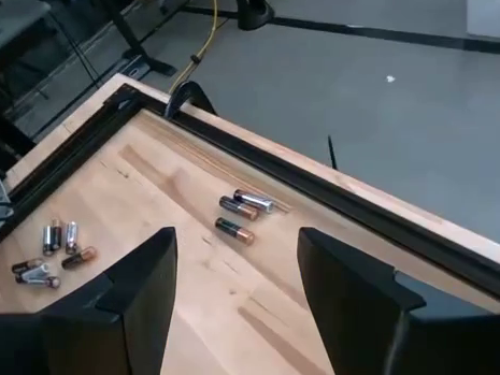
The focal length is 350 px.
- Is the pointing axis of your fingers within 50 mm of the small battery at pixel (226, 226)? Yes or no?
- No
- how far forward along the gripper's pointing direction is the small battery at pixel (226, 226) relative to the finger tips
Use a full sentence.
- The gripper's remaining advance to be level with the small battery at pixel (226, 226) is 256 mm.
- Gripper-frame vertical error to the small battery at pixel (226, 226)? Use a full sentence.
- For the arm to point straight at the small battery at pixel (226, 226), its up/down shift in gripper coordinates is 130 mm down.
